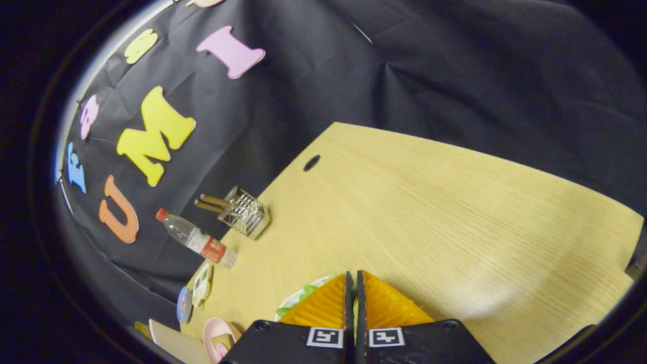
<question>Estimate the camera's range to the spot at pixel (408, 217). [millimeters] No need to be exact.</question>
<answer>206 millimetres</answer>
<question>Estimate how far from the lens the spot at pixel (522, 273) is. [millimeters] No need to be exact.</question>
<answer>80 millimetres</answer>
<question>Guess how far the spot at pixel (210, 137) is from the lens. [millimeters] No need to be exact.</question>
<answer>682 millimetres</answer>
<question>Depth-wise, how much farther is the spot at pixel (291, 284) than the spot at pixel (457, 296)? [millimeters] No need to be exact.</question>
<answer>149 millimetres</answer>
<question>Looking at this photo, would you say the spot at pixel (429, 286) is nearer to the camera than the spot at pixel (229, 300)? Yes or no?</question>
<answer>yes</answer>
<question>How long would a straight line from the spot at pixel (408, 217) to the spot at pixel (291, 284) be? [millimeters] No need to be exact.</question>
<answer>197 millimetres</answer>
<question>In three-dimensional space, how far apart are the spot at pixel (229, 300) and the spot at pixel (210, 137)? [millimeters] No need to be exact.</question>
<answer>624 millimetres</answer>
